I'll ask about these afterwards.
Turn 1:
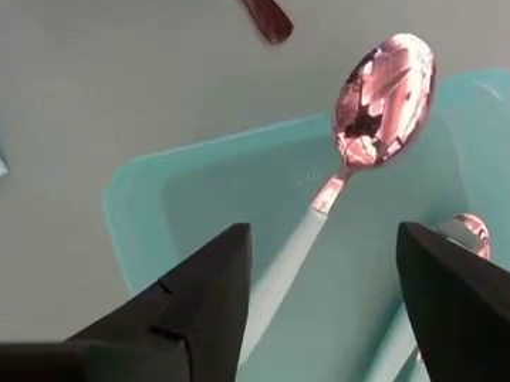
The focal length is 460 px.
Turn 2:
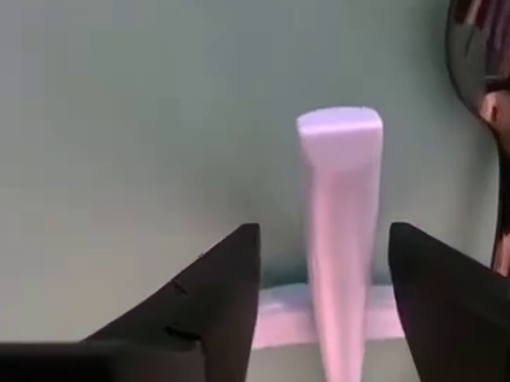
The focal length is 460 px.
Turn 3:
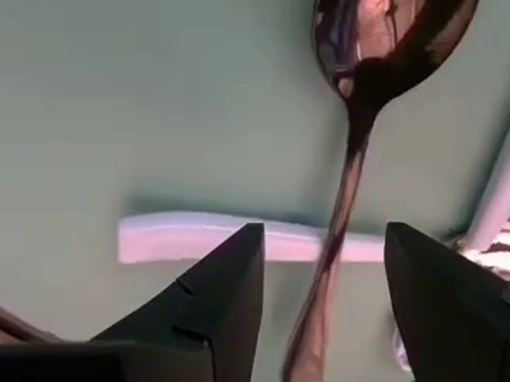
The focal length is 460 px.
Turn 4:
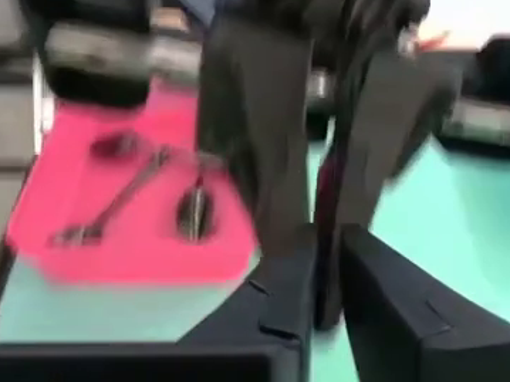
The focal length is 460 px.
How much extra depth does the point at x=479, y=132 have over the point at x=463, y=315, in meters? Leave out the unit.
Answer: 0.093
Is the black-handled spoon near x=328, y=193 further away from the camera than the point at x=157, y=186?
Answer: no
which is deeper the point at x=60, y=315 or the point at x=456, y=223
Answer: point at x=456, y=223
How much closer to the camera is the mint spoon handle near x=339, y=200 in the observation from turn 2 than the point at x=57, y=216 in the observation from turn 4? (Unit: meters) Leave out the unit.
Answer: 0.316
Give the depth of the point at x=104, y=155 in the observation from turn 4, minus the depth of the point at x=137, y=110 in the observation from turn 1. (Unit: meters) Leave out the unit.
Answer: 0.233
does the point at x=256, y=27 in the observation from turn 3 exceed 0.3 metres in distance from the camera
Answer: no
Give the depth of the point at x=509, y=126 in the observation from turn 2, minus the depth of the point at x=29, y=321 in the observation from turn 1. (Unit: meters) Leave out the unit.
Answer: -0.170
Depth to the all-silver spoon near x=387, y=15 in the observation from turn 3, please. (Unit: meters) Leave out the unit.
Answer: 0.102
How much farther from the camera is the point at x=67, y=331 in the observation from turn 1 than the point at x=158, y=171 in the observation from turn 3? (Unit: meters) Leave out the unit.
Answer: 0.119
